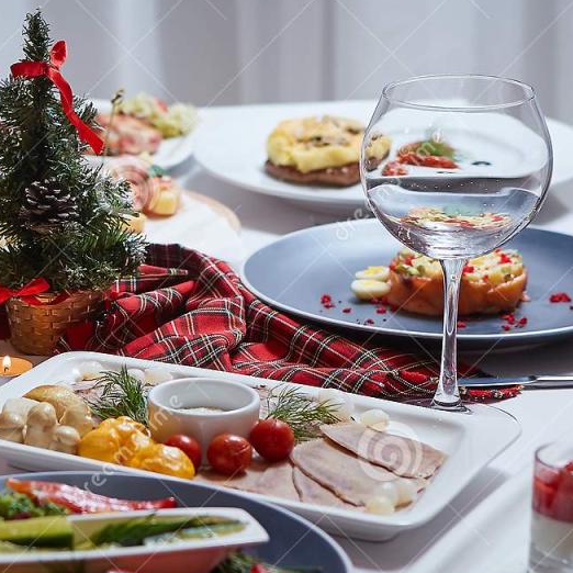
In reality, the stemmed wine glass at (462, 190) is 0.4ft wide.
